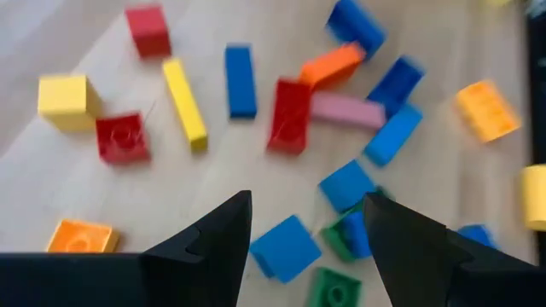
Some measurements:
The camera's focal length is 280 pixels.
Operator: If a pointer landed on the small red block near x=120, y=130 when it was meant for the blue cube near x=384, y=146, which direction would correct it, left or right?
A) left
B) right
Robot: B
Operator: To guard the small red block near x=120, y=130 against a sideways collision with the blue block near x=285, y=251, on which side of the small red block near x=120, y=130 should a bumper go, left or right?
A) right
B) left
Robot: A
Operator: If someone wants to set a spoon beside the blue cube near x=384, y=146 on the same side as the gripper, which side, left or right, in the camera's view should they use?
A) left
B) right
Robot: A
